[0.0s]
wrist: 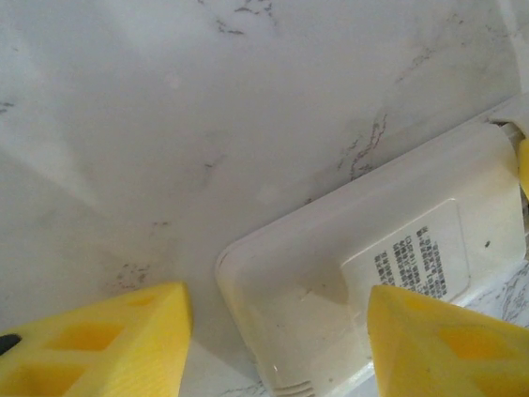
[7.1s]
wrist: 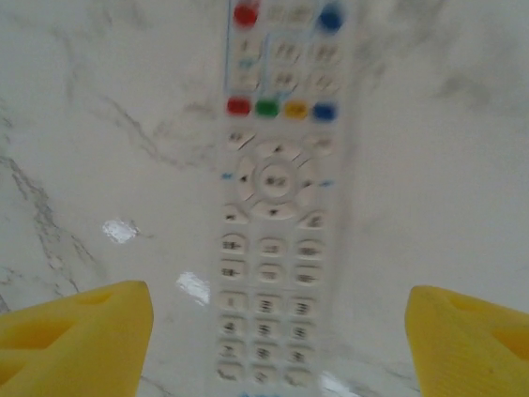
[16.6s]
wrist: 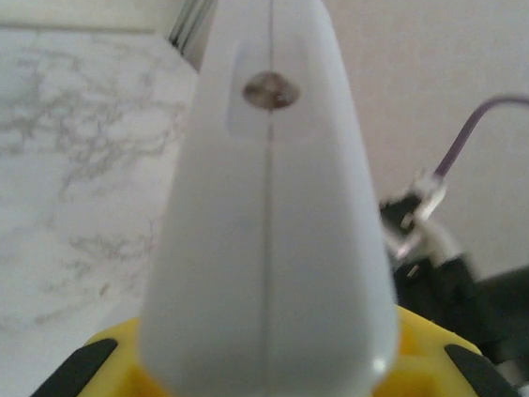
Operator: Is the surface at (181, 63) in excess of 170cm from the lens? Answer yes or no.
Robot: no
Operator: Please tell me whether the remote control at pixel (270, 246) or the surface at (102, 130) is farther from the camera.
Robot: the surface at (102, 130)
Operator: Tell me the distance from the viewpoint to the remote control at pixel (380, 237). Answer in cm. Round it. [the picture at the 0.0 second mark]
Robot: 9cm
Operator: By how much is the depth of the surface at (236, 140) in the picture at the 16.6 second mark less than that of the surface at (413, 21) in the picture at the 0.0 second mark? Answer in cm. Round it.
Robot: 4cm
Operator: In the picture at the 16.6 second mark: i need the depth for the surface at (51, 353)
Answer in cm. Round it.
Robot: 31cm
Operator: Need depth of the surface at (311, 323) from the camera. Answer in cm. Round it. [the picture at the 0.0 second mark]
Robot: 9cm
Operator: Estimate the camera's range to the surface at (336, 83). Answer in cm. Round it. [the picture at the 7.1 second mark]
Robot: 15cm
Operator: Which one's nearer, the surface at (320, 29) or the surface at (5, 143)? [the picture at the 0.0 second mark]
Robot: the surface at (5, 143)
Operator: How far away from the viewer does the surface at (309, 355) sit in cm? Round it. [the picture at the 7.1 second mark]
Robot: 16cm
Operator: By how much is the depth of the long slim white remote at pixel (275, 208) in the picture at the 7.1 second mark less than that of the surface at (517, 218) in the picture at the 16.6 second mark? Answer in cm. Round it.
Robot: 43cm
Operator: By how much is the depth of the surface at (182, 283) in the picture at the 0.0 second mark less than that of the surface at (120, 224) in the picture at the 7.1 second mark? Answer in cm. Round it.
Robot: 8cm
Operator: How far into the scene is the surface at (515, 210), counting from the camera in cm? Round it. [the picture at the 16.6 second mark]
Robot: 58cm
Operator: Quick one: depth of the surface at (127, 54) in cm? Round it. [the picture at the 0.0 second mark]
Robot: 8cm
